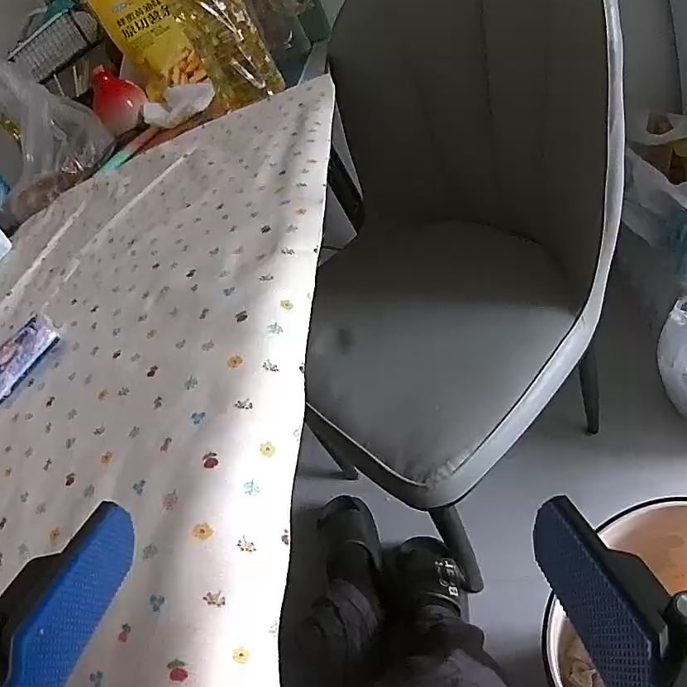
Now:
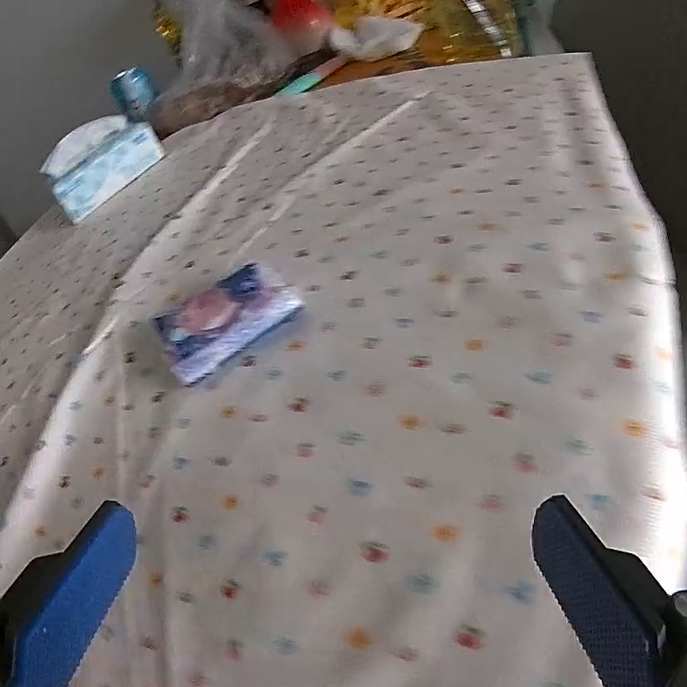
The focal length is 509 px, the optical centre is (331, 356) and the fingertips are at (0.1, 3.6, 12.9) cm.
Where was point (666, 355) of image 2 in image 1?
[291, 305]
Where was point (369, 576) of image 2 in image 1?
[65, 496]
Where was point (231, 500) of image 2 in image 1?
[8, 471]
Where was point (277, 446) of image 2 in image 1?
[35, 430]
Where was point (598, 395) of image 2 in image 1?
[215, 345]
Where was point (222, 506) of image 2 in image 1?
[3, 476]
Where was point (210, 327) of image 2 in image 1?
[2, 363]
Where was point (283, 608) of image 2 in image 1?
[24, 527]
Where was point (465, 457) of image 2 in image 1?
[126, 408]
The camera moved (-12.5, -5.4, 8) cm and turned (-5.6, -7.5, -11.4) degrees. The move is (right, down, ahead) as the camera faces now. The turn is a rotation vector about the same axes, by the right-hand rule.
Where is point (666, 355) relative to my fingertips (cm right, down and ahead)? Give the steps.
In image 1: (291, 305)
Lens distortion: too large to triangulate
Depth ≈ 18.6 cm
Right of the camera ≈ 14.5 cm
Down from the camera ≈ 0.0 cm
From the fingertips = (right, down, depth) − fingertips = (14.5, 0.0, 18.6) − (0.1, 3.6, 12.9) = (14.4, -3.6, 5.7) cm
If I closed now, would that point be between the fingertips? no
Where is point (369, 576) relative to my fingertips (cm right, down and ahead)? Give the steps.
In image 1: (65, 496)
Lens distortion: too large to triangulate
Depth ≈ 16.4 cm
Right of the camera ≈ 1.3 cm
Down from the camera ≈ 7.6 cm
From the fingertips = (right, down, depth) − fingertips = (1.3, 7.6, 16.4) − (0.1, 3.6, 12.9) = (1.2, 4.0, 3.5) cm
If I closed now, would that point be between the fingertips? no
